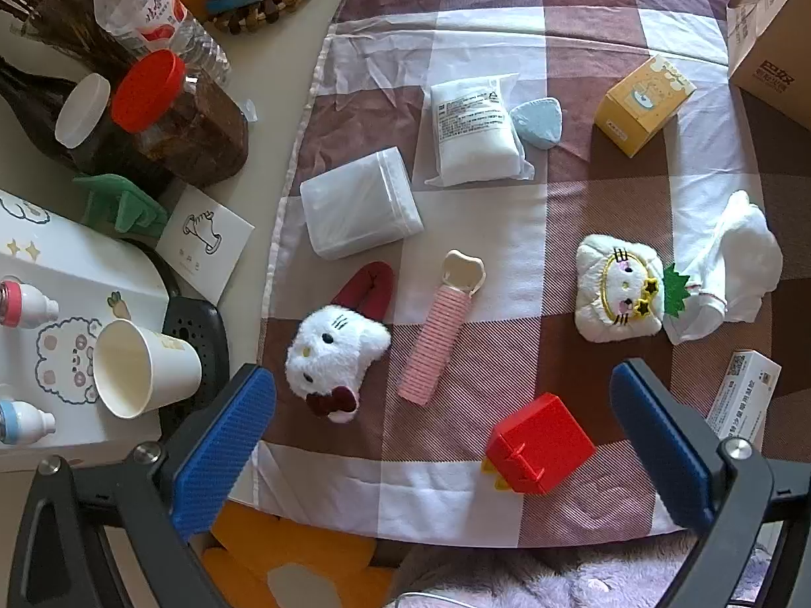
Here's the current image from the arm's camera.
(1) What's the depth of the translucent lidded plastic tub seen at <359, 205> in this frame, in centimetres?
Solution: about 28.2 centimetres
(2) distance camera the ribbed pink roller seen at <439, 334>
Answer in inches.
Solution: about 11.0 inches
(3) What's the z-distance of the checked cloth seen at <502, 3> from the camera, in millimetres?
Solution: about 357 millimetres
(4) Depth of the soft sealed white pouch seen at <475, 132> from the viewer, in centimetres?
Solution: about 29.0 centimetres
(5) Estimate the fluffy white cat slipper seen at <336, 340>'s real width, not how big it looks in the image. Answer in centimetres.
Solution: about 5.5 centimetres
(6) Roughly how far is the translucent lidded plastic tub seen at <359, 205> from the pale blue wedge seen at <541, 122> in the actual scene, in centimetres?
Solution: about 15.1 centimetres
